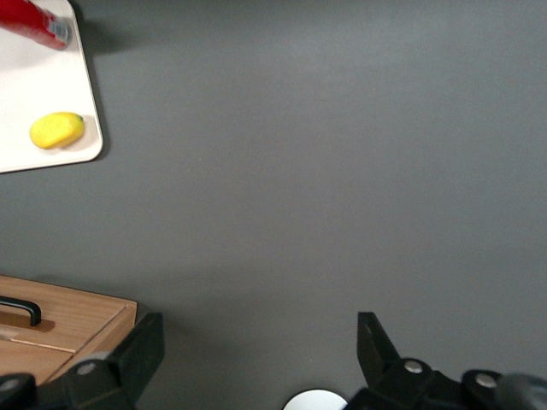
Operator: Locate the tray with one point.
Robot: <42, 85>
